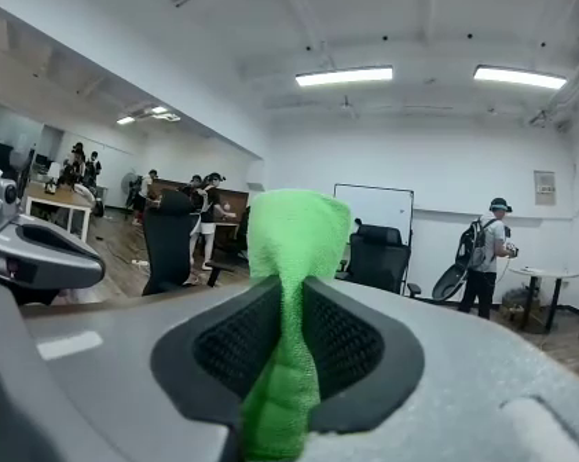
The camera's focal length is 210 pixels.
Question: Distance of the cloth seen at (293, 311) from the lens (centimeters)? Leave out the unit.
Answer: 11.2

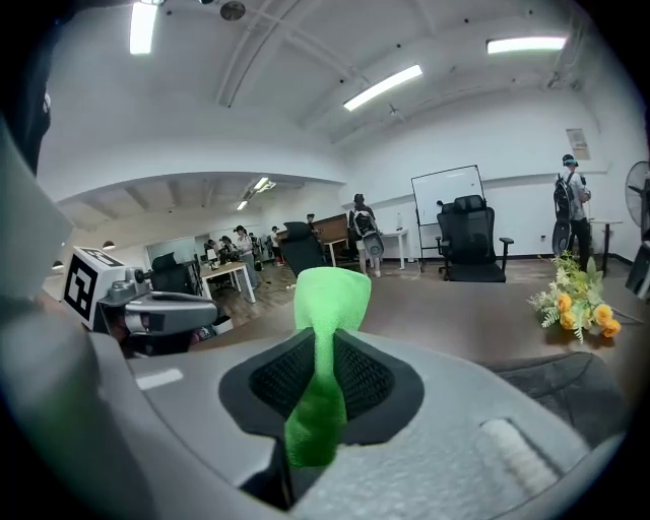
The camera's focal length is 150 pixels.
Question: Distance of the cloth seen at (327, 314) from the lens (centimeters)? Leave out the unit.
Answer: 10.7

